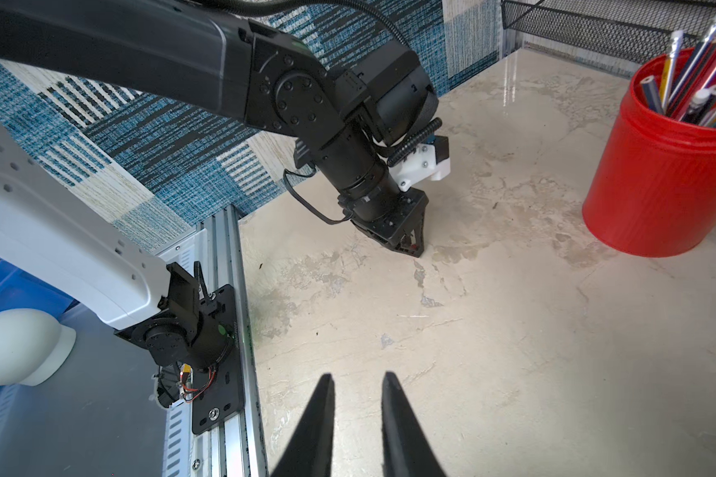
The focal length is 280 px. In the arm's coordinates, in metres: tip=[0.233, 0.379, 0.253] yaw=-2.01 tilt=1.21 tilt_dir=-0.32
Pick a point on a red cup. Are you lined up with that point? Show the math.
Red cup: pixel (676, 171)
Going straight down, the gripper lands at: (438, 461)
Error right in the image ≈ 0.234 m
Error up in the image ≈ 0.162 m
Image right, in the arm's axes = (cos(yaw), sin(yaw)) = (cos(-2.01), sin(-2.01)) = (-0.425, -0.905)
Image up, in the arm's axes = (-sin(yaw), cos(yaw)) = (0.905, -0.425)
Move = error right * image right + error up * image up = 0.234 * (-0.425, -0.905) + 0.162 * (0.905, -0.425) = (0.047, -0.281) m
New position = tip + move = (0.233, 0.379) + (0.047, -0.281) = (0.280, 0.098) m
Length of the move = sqrt(0.047^2 + (-0.281)^2) = 0.285 m
Lined up (within 0.02 m)? 0.285 >= 0.02, so no
